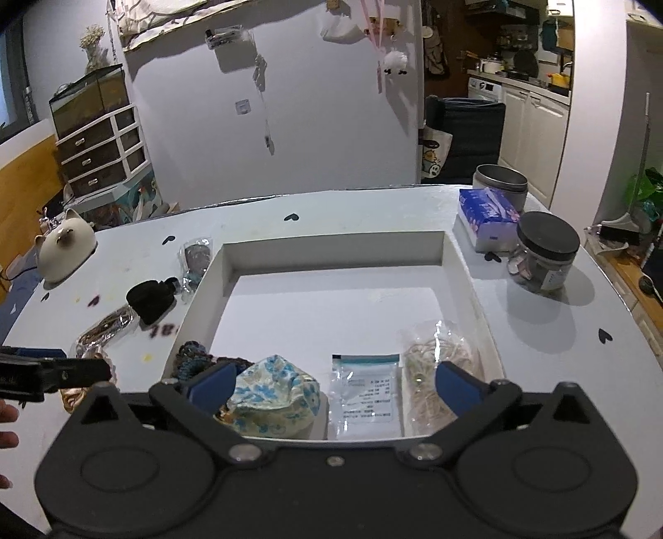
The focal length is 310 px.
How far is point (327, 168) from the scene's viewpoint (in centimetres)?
119.3

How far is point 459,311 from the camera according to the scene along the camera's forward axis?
0.35 meters

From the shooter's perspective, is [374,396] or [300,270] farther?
[300,270]

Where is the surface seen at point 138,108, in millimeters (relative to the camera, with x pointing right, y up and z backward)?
(-834, 750, -921)

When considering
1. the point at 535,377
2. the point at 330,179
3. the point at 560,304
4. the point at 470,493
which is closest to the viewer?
the point at 470,493

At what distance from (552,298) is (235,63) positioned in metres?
1.20

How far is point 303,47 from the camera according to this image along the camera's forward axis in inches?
33.35

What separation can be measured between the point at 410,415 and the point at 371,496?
0.774 feet

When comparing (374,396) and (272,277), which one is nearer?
(374,396)

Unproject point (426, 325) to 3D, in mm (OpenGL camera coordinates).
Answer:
(101, -43, -341)

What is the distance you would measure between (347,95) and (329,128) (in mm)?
151

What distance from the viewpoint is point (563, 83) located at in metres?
1.18

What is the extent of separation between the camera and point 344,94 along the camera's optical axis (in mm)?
981

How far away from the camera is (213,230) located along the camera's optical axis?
556 mm

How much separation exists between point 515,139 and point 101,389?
2.66 metres

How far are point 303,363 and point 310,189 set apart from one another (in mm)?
1051

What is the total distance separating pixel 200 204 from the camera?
49.97 inches

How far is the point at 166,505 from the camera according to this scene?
0.118 ft

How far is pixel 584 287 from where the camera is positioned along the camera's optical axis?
360 mm

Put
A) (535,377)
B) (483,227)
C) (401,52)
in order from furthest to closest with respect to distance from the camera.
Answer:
1. (401,52)
2. (483,227)
3. (535,377)

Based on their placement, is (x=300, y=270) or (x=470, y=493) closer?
(x=470, y=493)

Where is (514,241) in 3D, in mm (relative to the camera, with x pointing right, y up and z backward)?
(272, 72, -419)

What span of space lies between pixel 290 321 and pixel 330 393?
11.2 cm
